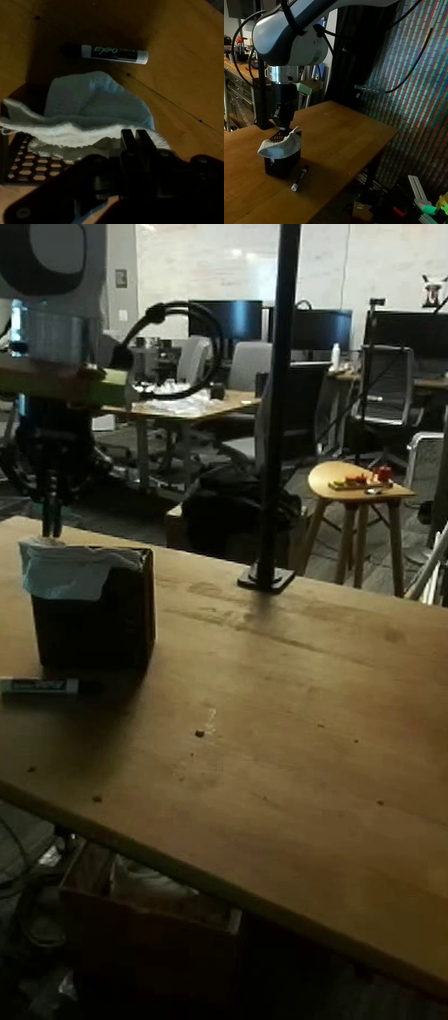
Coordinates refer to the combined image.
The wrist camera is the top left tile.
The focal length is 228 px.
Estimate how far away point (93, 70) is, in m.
0.328
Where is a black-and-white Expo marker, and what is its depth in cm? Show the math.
Position in the image: (114, 54)
Edge pixels: (60, 48), (148, 58)
Apparent size = √((148 - 60)² + (58 - 48)²) = 89 px
True size ≈ 12.1 cm
Distance from the camera = focal length × true size / apparent size = 228 × 12.1 / 89 = 31.0 cm
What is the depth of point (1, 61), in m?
0.309
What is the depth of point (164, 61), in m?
0.338
